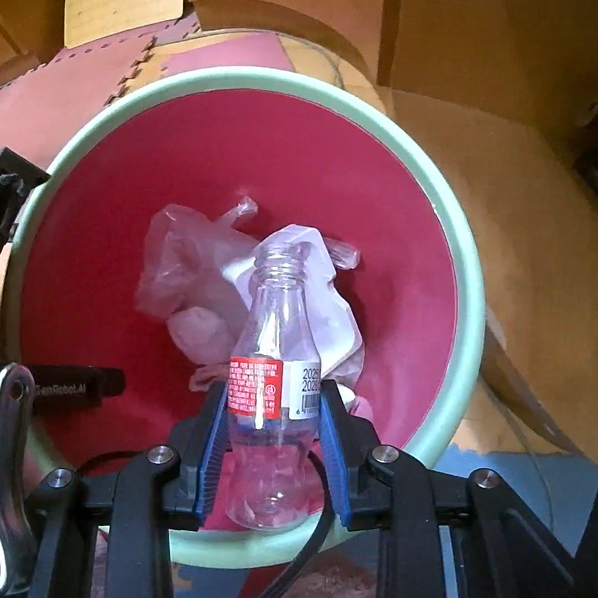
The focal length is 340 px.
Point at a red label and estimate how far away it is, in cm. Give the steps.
Location: (254, 379)
Opposite edges: (253, 415), (256, 358)
Size in the image = √((256 - 253)² + (415 - 358)²) = 57 px
Actual size ≈ 1.9 cm
Distance = focal length × actual size / size in the image = 340 × 1.9 / 57 = 11.3 cm
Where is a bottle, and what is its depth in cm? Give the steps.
Location: (273, 401)
Opposite edges: (228, 385), (319, 388)
Size in the image = √((319 - 228)² + (388 - 385)²) = 91 px
Actual size ≈ 3.1 cm
Distance = focal length × actual size / size in the image = 340 × 3.1 / 91 = 11.6 cm
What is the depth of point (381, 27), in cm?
26.1
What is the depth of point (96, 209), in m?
0.18
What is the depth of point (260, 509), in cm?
10.4
